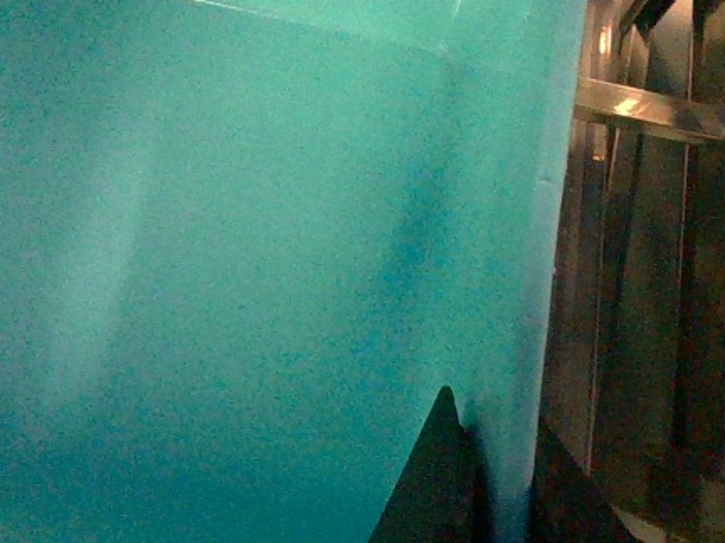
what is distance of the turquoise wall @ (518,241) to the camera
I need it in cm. Approx. 8.3 cm
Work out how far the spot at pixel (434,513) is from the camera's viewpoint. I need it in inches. Approx. 2.9 in
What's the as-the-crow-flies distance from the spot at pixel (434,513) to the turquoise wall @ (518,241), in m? Approx. 0.034 m
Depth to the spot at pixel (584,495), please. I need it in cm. Approx. 7.6 cm
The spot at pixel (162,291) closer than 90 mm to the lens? No
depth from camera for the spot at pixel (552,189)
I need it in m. Approx. 0.079 m
